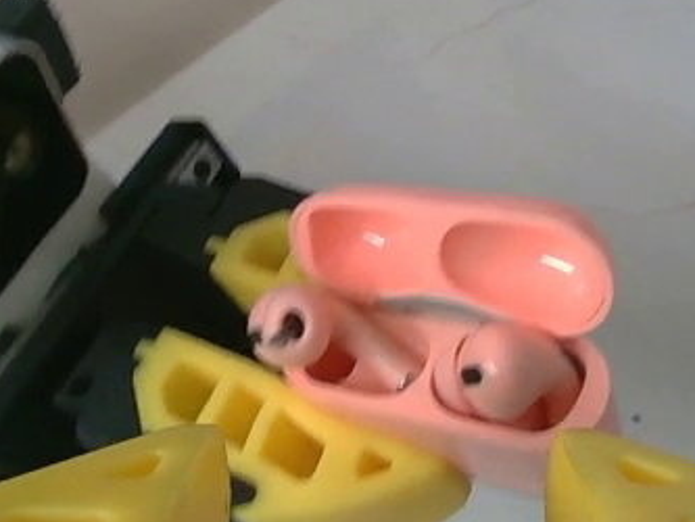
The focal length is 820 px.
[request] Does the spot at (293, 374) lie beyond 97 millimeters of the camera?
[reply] yes
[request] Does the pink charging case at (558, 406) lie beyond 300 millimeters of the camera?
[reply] no
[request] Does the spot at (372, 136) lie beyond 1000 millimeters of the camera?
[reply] no
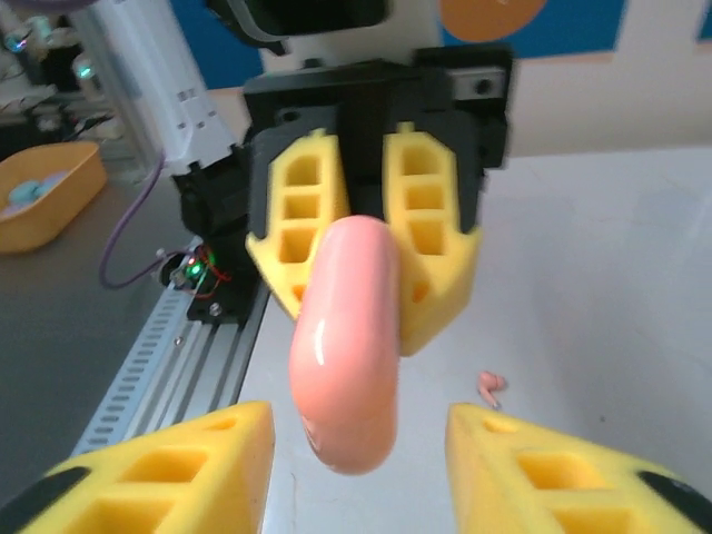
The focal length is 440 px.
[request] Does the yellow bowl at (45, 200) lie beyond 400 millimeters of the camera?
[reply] yes
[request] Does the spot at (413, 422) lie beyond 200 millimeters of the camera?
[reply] yes
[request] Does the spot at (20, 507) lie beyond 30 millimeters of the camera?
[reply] yes
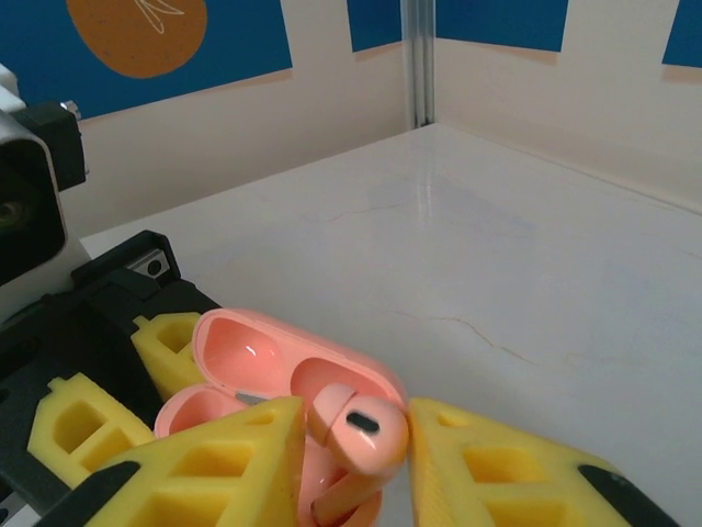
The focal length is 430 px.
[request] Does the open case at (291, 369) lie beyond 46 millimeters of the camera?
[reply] yes
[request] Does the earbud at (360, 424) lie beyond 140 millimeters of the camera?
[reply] no
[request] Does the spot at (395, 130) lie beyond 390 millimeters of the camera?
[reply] yes
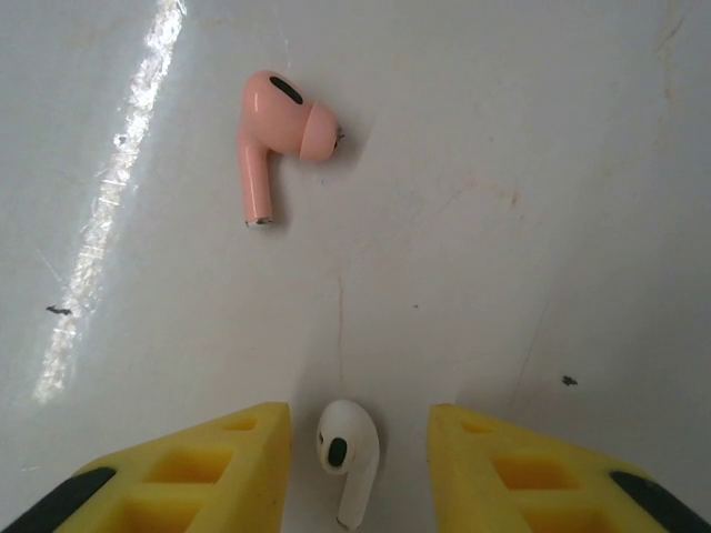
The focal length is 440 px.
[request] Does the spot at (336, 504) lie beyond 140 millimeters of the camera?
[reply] no
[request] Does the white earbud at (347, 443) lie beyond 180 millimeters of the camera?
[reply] no
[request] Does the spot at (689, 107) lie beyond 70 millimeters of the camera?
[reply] yes
